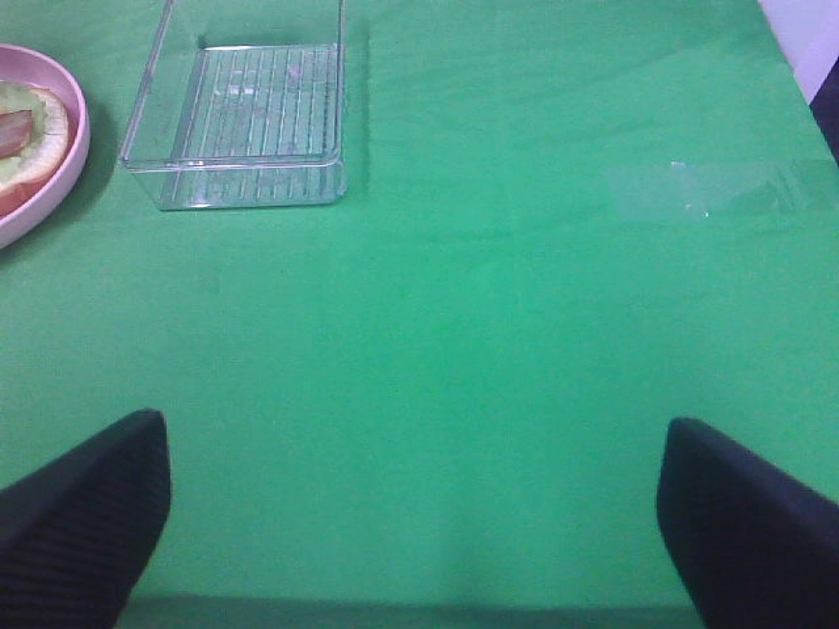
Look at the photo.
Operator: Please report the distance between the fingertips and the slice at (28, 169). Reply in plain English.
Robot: The straight-line distance between the gripper tips and the slice at (28, 169) is 0.408m.
